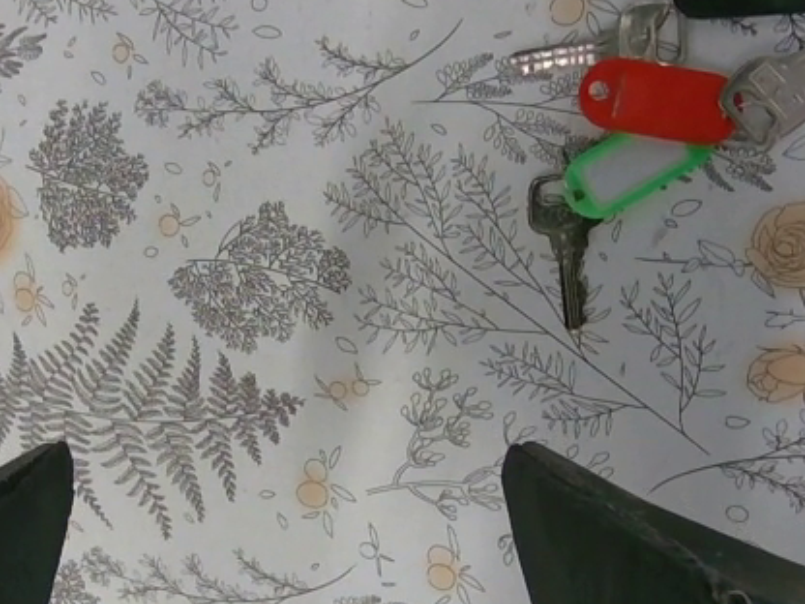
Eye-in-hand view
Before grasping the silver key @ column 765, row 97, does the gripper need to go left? No.
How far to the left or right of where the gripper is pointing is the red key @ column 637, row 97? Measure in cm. right 10.7
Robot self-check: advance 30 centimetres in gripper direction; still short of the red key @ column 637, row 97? No.
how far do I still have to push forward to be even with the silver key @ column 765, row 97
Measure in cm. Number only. 12.3
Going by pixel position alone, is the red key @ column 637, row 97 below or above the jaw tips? Above.
